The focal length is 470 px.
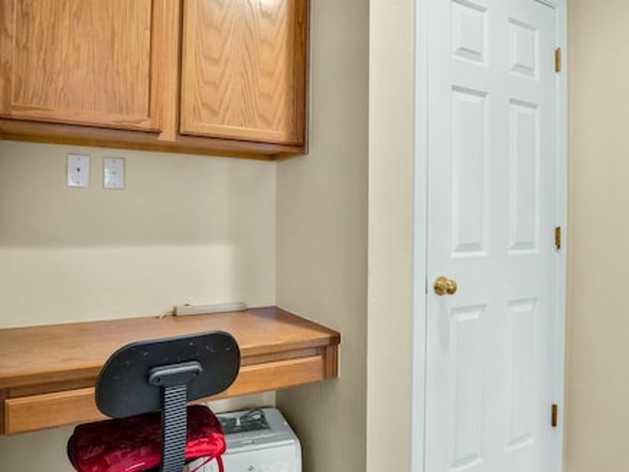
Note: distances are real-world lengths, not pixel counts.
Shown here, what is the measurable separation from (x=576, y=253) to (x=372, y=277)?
3.63ft

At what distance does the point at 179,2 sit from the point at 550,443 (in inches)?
94.4

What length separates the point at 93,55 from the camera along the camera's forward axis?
5.42 ft

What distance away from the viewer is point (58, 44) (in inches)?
63.2

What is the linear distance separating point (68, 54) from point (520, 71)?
5.62ft

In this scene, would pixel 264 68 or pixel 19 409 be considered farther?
pixel 264 68

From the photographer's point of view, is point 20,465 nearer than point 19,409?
No

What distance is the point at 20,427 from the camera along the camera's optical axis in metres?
1.40

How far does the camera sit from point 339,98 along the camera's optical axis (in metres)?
1.77

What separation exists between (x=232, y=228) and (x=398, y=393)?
105cm

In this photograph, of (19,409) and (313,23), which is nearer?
(19,409)

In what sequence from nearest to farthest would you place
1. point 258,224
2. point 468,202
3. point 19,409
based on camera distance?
point 19,409 → point 468,202 → point 258,224

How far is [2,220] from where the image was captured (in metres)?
1.82

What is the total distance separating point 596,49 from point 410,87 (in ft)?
3.26

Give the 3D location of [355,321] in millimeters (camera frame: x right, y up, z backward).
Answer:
(151, -301, -1680)

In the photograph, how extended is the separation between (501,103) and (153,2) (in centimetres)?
138

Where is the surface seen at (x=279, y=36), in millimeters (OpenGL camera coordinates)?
(-138, 811, -1928)

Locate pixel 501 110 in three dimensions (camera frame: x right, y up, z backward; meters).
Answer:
(0.77, 0.52, -1.88)

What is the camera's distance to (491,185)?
1859 mm

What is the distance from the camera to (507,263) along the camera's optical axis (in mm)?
1917

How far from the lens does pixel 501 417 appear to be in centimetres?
192

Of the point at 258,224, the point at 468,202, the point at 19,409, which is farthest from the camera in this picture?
the point at 258,224

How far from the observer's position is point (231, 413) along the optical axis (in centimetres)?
214
